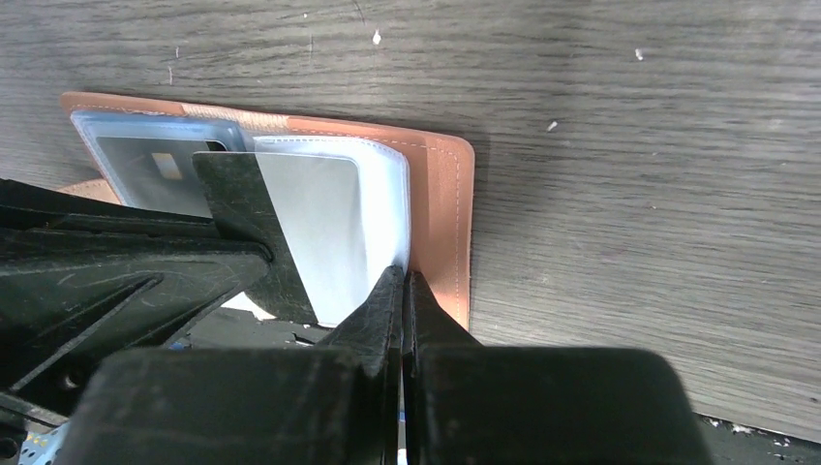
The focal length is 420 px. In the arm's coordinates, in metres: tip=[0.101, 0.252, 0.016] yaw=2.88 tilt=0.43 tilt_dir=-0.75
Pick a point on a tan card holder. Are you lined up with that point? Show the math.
Tan card holder: at (437, 152)
Where the gripper would land: (411, 268)
Gap right in the picture ≈ 0.008 m
Gap up in the picture ≈ 0.050 m
Picture right, in the arm's axes = (cos(yaw), sin(yaw)) = (cos(2.88), sin(2.88)) = (-0.966, 0.259)
Picture up, in the arm's axes = (-sin(yaw), cos(yaw)) = (-0.259, -0.966)
Move = gap right × picture right + gap up × picture up = 0.008 × (-0.966, 0.259) + 0.050 × (-0.259, -0.966) = (-0.021, -0.046) m
Target = tip + move = (0.101, 0.252) + (-0.021, -0.046) = (0.080, 0.206) m
Length of the move = √((-0.021)² + (-0.046)²) = 0.051 m
Lined up (within 0.02 m)? 0.051 ≥ 0.02, so no
